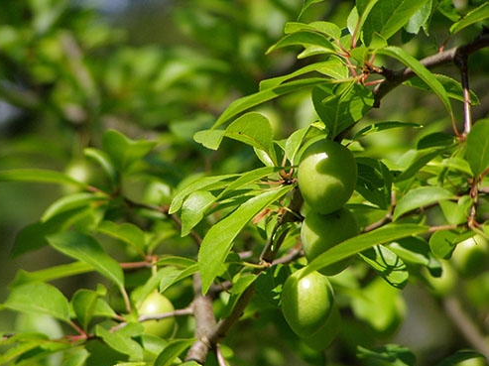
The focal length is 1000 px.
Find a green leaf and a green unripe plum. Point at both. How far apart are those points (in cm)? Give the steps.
Green leaf: pixel (364, 243), depth ≈ 40.5 cm
Green unripe plum: pixel (326, 176), depth ≈ 43.8 cm
Gap across the image ≈ 3.0 cm
Depth gap = 43.8 − 40.5 = 3.3 cm
Straight-line distance = √(gap across the image² + depth gap²) = √(3.0² + 3.3²) = 4.5 cm
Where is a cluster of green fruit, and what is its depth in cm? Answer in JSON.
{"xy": [318, 238], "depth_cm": 45.7}
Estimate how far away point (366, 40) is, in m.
0.456
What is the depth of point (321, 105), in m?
0.451
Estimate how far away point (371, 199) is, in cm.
48.4
